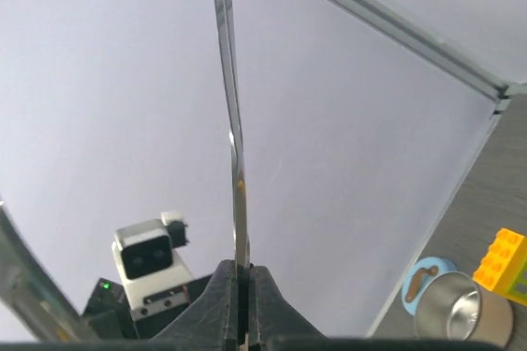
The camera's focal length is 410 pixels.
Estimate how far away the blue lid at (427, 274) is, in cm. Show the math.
Actual size ≈ 10.0 cm
Edges: (402, 301), (443, 258)
Apparent size = √((443 - 402)² + (301 - 258)²) = 59 px
Distance from the camera = focal length × actual size / apparent size = 410 × 10.0 / 59 = 69.5 cm
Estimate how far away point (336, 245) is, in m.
0.815
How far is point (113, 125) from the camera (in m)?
0.686
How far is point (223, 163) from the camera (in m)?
0.733
